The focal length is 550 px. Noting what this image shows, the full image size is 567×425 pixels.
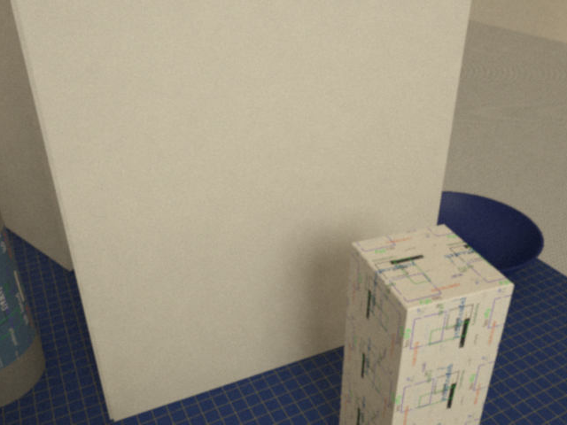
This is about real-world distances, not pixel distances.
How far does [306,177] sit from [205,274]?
111 mm

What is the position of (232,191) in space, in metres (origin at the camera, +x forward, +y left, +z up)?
(0.415, 0.038, 0.016)

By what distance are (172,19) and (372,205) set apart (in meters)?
0.23

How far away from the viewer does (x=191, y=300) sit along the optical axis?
446 millimetres

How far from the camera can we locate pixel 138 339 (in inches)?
17.41

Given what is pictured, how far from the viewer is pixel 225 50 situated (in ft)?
1.19

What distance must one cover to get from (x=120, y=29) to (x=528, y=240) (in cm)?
52.9

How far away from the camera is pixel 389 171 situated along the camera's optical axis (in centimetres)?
47.0

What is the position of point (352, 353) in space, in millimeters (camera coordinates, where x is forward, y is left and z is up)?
(386, -48, -99)

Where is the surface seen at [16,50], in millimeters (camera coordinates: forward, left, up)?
(529, 256, 155)

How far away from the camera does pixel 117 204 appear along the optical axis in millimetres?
382

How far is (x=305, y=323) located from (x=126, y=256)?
0.618 feet

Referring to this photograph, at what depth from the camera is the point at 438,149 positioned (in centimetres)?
48.2

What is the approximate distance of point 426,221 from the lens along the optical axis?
518 mm

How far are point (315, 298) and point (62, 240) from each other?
0.32m

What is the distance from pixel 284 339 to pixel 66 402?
0.20 metres

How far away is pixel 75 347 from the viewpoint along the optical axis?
550 mm

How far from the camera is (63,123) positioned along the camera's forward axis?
342mm

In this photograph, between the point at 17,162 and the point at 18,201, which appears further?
the point at 18,201
